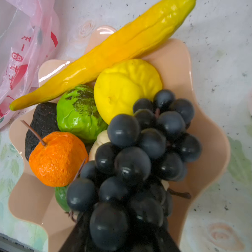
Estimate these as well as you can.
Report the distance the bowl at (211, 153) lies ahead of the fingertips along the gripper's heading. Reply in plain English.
Around 3 cm to go.

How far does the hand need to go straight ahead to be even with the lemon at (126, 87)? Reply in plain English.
7 cm from the fingertips.

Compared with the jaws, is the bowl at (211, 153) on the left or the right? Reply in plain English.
Right, no doubt.

